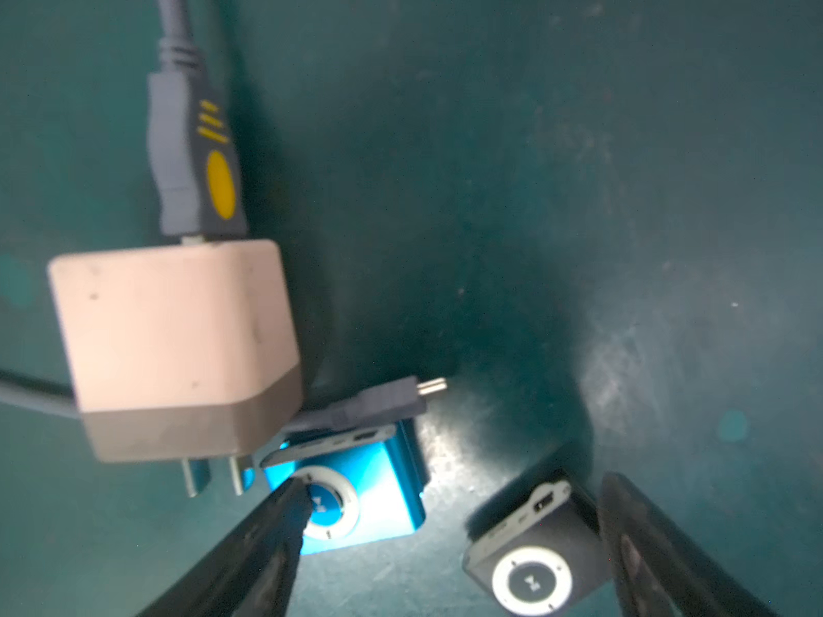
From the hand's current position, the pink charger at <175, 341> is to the left.
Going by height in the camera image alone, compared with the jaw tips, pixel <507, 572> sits lower.
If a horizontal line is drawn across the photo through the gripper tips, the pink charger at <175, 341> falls above it.
